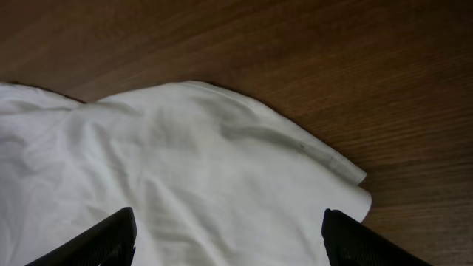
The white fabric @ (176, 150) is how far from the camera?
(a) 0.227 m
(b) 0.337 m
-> a
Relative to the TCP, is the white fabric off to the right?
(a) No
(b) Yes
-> a
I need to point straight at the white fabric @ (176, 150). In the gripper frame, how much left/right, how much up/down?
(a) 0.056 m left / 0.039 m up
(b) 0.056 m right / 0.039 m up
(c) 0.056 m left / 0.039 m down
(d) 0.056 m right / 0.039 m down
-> c
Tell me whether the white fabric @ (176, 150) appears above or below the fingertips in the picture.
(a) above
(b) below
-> a
